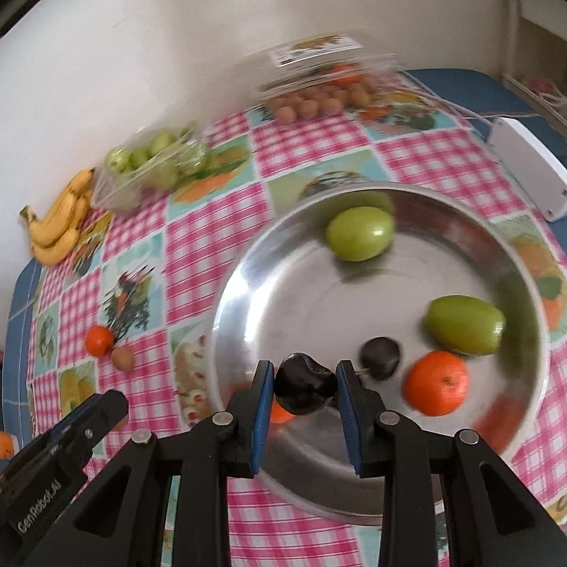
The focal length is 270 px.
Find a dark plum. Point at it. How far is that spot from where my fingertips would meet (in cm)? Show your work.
Where the fingertips would meet: at (304, 373), depth ≈ 12.9 cm
Dark plum: at (304, 384), depth ≈ 11.1 cm
Forward = object depth − fingertip depth = 11.1 − 12.9 = -1.8 cm
Right of the fingertips ≈ 0.0 cm
Down from the fingertips ≈ 0.0 cm
Total distance = √(forward² + right² + down²) = √((-1.8)² + 0.0² + 0.0²) = 1.8 cm
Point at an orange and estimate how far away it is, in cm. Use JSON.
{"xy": [435, 388], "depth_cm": 13.0}
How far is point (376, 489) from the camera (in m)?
0.136
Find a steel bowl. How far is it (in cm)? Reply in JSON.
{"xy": [287, 298], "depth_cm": 20.6}
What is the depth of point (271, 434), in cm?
16.7
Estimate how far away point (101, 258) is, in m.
0.294
